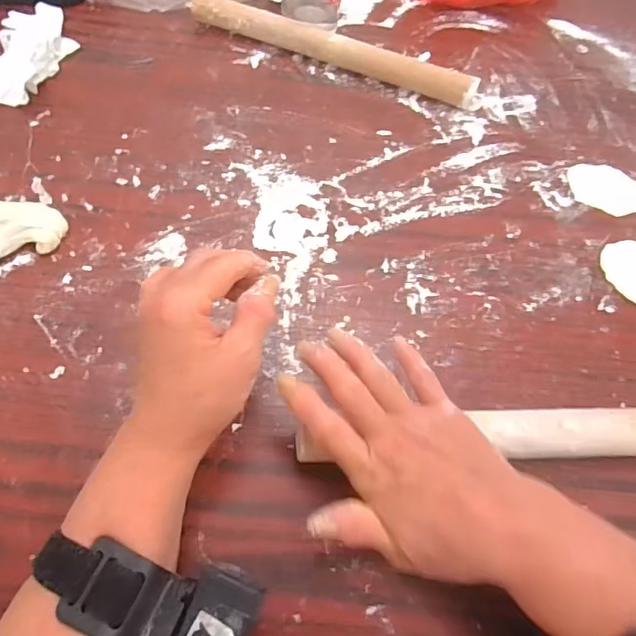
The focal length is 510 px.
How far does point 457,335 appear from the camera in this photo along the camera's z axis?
1.231ft

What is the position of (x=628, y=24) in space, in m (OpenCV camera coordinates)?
(0.358, -0.341, 0.599)

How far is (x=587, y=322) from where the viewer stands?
0.394 m

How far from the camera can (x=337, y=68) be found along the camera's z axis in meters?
0.505

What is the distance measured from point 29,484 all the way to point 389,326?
251mm

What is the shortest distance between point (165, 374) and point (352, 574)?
6.20 inches

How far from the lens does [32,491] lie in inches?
11.65

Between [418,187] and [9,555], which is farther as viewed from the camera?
[418,187]

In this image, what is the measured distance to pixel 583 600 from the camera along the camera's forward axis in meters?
0.234

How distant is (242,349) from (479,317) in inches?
7.82

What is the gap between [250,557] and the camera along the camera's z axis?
297 millimetres

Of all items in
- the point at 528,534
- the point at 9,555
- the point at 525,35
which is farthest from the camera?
the point at 525,35

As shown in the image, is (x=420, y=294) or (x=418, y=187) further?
(x=418, y=187)

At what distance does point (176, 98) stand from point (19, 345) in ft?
0.875

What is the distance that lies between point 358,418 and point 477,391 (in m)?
0.104

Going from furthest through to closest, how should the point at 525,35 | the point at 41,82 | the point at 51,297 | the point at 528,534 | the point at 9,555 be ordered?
1. the point at 525,35
2. the point at 41,82
3. the point at 51,297
4. the point at 9,555
5. the point at 528,534

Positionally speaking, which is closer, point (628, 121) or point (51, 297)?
point (51, 297)

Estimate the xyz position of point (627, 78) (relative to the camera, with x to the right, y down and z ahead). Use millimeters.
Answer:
(327, -255, 552)

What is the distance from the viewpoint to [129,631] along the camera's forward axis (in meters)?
0.229

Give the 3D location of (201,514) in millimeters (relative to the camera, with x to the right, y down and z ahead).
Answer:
(-69, 114, 301)

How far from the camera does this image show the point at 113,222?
0.389 m

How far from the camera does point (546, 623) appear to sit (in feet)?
0.797

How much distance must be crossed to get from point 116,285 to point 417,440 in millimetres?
234
